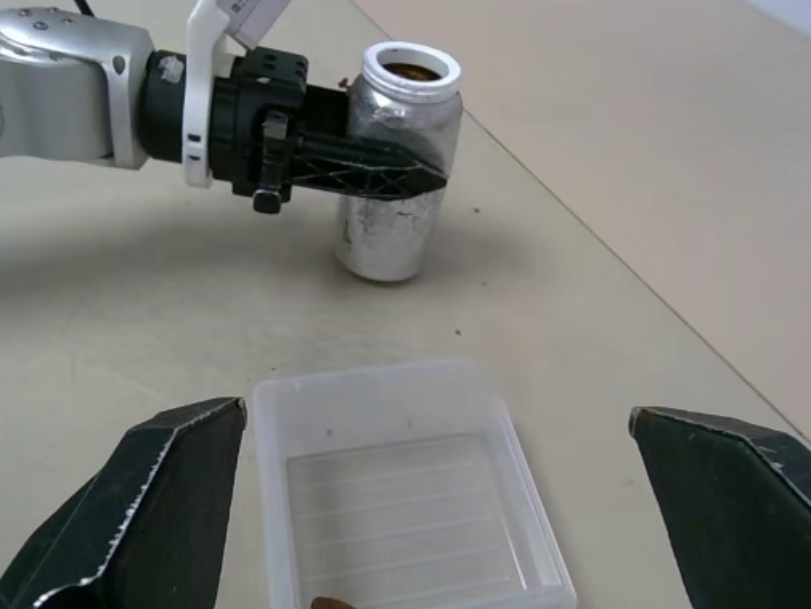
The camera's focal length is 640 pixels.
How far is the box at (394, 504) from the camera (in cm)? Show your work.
Physical span ~ 11.1 cm
Edges: (264, 523), (535, 485)
Span in pixels = sqrt((535 - 264)**2 + (523 - 485)**2) = 274 px
Depth = focal length * physical span / span in pixels = 640 * 11.1 / 274 = 25.9 cm
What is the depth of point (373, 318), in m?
0.329
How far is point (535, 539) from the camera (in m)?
0.248
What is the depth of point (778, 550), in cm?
6.8
